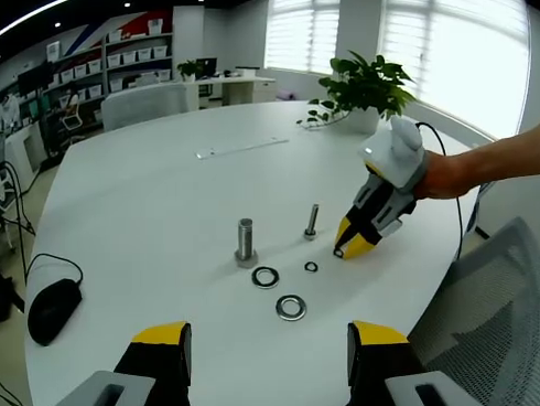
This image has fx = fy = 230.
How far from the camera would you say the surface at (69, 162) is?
58.7 centimetres.
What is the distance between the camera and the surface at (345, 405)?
15.9 centimetres.
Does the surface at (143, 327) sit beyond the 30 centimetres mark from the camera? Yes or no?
No.
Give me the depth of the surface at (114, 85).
304.3 centimetres.
